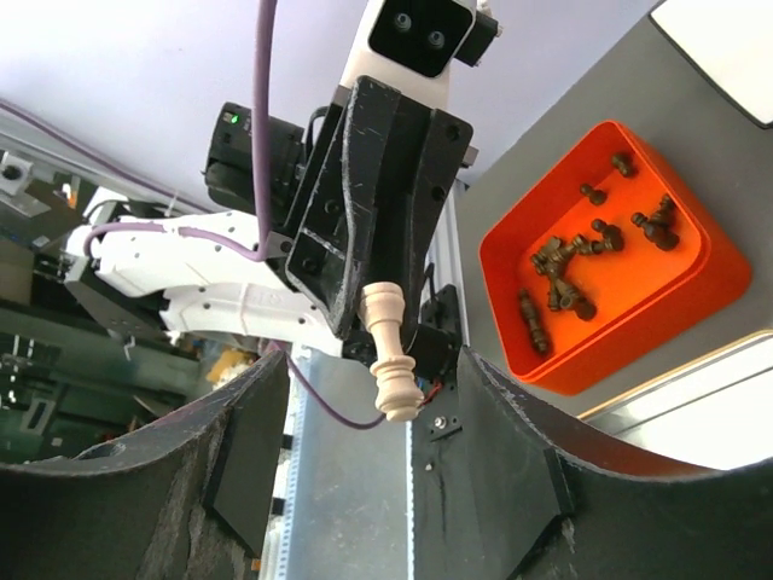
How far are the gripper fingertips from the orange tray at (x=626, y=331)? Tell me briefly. The gap is 270 millimetres.
